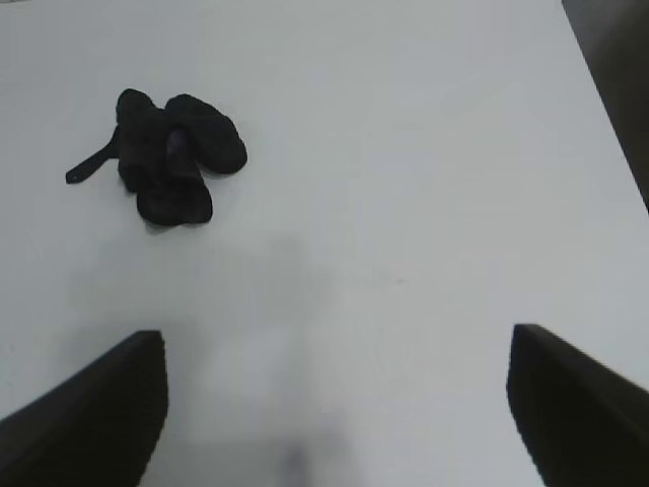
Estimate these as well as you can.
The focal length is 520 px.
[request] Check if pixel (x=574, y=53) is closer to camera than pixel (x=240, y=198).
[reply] No.
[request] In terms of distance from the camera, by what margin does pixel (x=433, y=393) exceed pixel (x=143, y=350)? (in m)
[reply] 0.228
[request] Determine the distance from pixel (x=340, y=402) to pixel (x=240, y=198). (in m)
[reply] 0.181
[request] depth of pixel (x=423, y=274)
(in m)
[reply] 0.380
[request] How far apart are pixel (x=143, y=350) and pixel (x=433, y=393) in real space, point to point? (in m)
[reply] 0.263
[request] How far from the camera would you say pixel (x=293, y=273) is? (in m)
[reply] 0.389
